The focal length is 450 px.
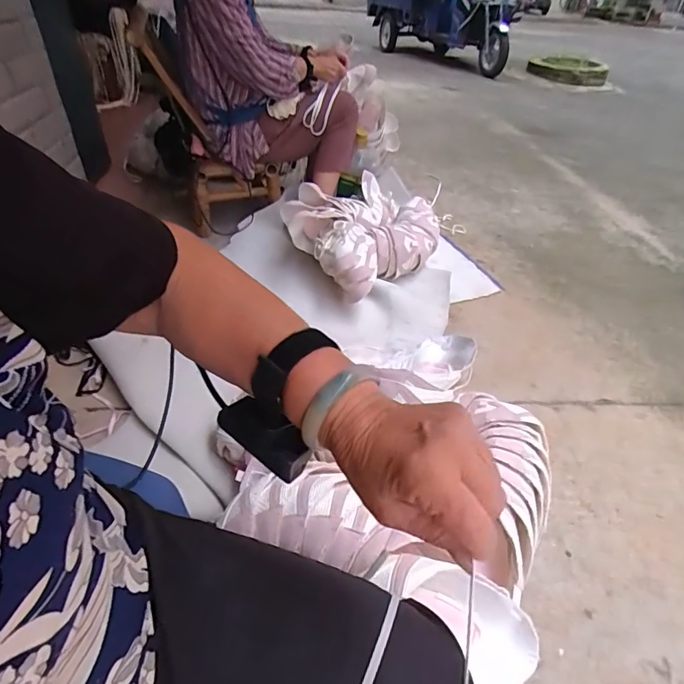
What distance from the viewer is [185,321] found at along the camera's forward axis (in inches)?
12.64

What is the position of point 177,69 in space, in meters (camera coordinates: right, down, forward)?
(-0.470, -0.778, 1.293)

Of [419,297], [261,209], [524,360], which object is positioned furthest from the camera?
[261,209]

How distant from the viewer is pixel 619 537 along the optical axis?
2.731 feet

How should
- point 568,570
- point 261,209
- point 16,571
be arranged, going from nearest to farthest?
point 16,571 → point 568,570 → point 261,209

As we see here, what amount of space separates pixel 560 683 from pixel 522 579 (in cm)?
14.9

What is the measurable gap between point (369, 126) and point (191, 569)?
156.4cm

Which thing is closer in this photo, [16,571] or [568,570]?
[16,571]

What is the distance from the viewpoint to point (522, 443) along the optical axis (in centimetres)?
79.5

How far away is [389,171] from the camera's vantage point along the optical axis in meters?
1.73

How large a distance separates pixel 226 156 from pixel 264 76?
25.4cm

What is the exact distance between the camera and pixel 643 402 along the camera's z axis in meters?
1.13

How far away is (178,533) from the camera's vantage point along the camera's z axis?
38.2 centimetres

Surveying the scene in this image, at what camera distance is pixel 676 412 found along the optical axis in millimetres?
1071

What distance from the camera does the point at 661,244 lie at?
6.185 ft

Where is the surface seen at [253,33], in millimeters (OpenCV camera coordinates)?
(-223, -780, 1146)

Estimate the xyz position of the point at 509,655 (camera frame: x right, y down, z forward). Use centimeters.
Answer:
(19.6, 36.7, 53.0)

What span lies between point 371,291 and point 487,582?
90.6 cm

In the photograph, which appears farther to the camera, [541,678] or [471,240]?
[471,240]

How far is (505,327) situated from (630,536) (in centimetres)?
62.6

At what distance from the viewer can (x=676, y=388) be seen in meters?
1.14

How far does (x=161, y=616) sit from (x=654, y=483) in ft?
3.19

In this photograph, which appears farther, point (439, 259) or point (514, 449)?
point (439, 259)
